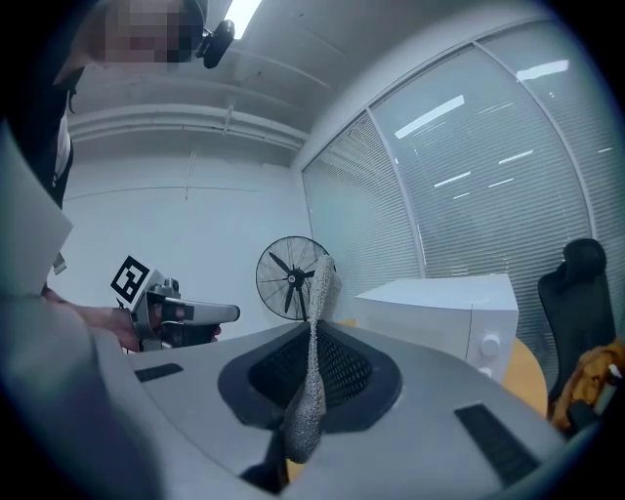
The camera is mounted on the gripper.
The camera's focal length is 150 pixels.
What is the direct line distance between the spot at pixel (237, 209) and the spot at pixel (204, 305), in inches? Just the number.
60.6

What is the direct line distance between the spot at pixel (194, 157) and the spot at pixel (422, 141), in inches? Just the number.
85.9

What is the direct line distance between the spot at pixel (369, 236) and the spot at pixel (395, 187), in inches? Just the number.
16.3

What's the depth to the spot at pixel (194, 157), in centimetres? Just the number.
126.8

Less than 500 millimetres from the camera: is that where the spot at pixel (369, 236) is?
No

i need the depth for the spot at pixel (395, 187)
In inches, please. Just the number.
35.7

